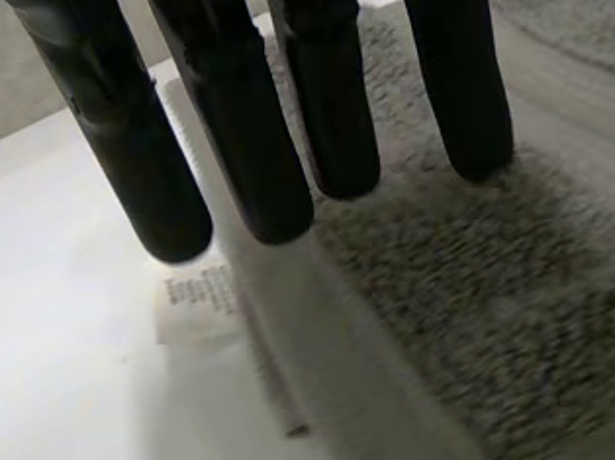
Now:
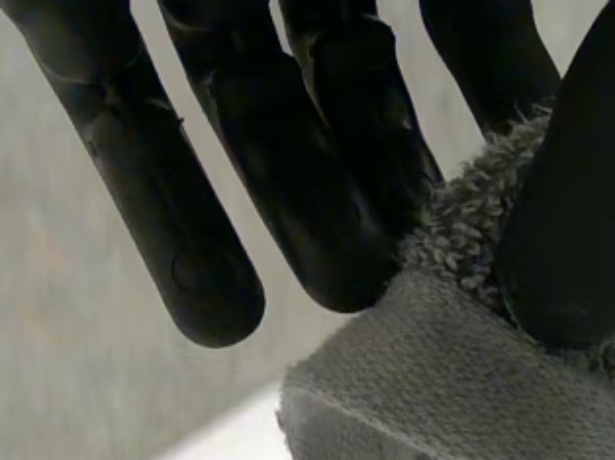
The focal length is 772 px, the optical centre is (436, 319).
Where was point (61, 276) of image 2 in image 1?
out of view
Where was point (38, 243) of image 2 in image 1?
out of view
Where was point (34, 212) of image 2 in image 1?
out of view
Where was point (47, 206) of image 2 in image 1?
out of view
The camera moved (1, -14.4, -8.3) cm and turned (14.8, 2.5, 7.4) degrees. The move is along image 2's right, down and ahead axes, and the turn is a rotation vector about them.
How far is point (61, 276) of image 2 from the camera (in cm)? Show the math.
Match in image 1: out of view, so can't triangulate
Depth ≈ 62.2 cm
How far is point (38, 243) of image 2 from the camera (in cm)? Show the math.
Match in image 1: out of view, so can't triangulate
Depth ≈ 61.0 cm
